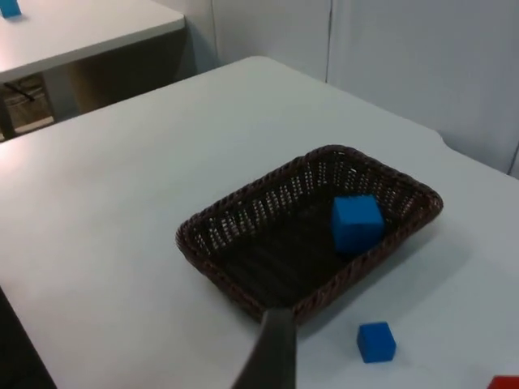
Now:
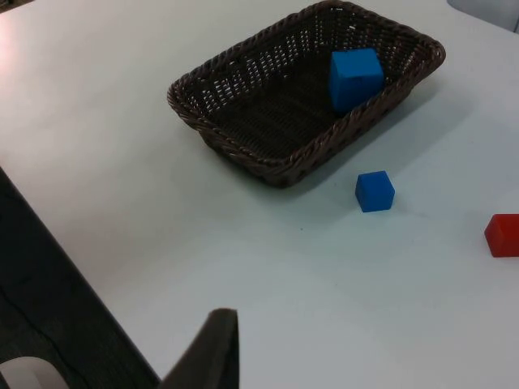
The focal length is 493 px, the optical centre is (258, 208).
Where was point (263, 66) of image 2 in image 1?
[269, 204]
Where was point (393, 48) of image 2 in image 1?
[392, 192]
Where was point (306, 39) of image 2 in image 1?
[310, 179]
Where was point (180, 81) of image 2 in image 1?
[189, 222]
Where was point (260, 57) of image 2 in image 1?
[266, 197]
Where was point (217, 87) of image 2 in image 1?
[224, 226]
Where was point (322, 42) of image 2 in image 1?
[325, 181]
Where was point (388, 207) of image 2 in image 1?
[390, 359]
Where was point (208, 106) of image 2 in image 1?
[214, 243]
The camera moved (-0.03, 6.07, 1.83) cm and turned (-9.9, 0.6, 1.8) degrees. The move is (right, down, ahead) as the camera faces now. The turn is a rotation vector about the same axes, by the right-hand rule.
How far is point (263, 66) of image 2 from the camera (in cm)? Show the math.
Same point in image 1: (269, 204)
Lens distortion: small
With the camera's turn undone = (269, 204) rotated by (9.9, -0.6, -1.8) degrees = (262, 118)
Disparity in y = 118 − 66 = 52 px
Pixels from centre = 118 − 208 = -90 px
Depth = (focal length × move down − pixels from centre × move ahead) / disparity = (493 × 6.07 − (-90) × 1.83) / 52 = (2992.51 − (-164.7)) / 52 = 3157.21 / 52 = 60.7 cm
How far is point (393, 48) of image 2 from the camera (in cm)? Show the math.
Same point in image 1: (392, 192)
Lens distortion: small
With the camera's turn undone = (392, 192) rotated by (9.9, -0.6, -1.8) degrees = (387, 101)
Disparity in y = 101 − 48 = 53 px
Pixels from centre = 101 − 208 = -107 px
Depth = (focal length × move down − pixels from centre × move ahead) / disparity = (493 × 6.07 − (-107) × 1.83) / 53 = (2992.51 − (-195.81)) / 53 = 3188.32 / 53 = 60.2 cm
